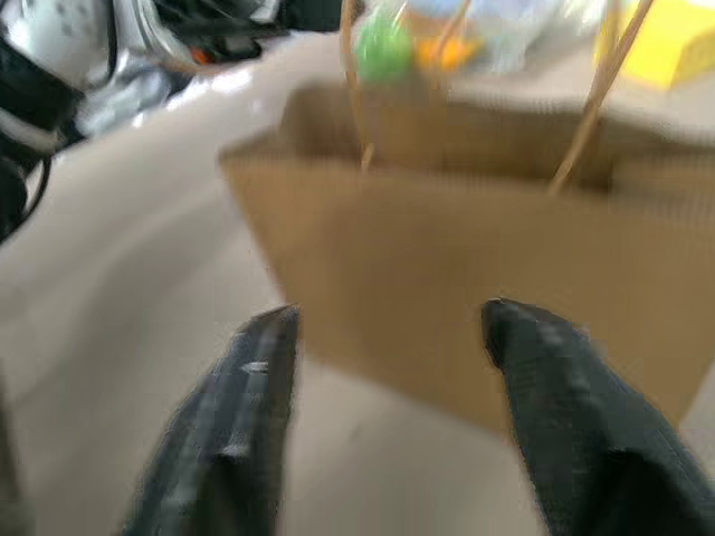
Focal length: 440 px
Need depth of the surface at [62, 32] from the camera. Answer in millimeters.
273mm
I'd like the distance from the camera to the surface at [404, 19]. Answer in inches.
18.8in
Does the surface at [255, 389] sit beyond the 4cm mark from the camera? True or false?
true
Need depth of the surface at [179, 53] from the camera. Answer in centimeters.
28.8cm
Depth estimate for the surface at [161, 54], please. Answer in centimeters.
28.7cm
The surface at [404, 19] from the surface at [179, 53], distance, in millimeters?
286mm
